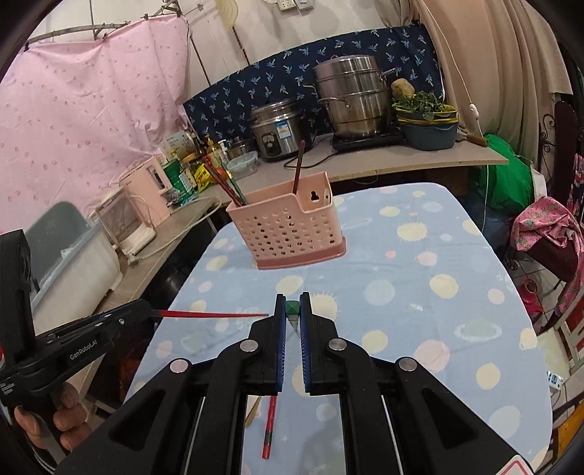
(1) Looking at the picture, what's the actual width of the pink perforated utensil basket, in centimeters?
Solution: 18.0 cm
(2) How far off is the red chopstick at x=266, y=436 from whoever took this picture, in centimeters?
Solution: 19.7 cm
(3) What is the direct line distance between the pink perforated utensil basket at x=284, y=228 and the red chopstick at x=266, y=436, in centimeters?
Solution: 32.1 cm
